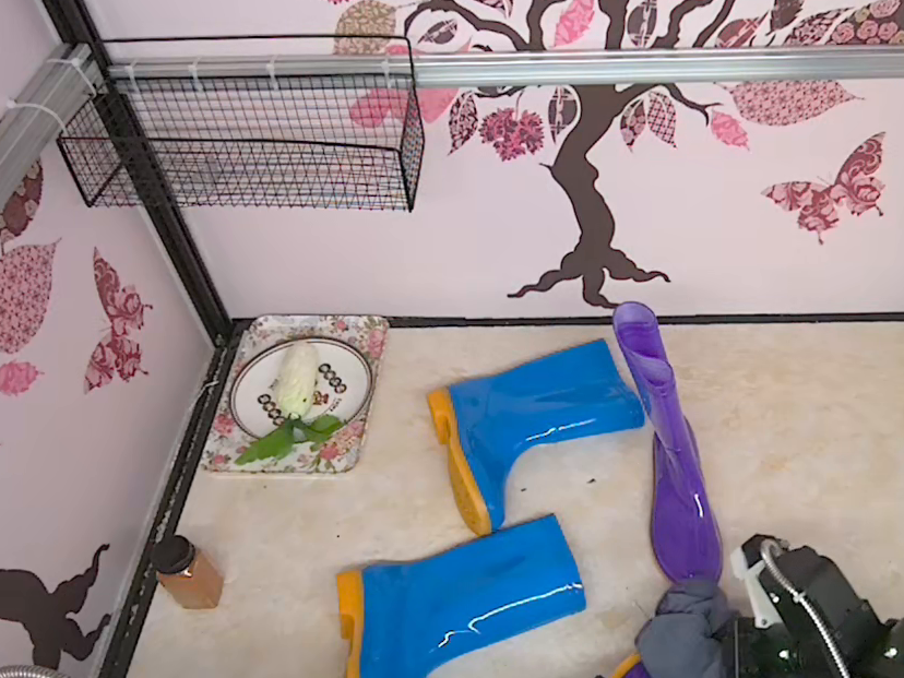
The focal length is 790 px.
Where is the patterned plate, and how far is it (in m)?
(343, 382), 1.143 m
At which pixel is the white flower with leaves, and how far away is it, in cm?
(297, 369), 110.8 cm
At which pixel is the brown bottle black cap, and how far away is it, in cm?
(191, 578), 87.6 cm
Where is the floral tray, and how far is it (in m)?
(233, 440), 1.086 m
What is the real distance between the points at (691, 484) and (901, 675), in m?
0.369
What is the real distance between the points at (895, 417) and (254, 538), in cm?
88.1
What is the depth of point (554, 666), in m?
0.888
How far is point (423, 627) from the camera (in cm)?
87.2
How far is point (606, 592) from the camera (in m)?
0.949
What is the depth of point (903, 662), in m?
0.612
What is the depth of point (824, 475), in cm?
105.7
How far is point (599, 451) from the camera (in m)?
1.082
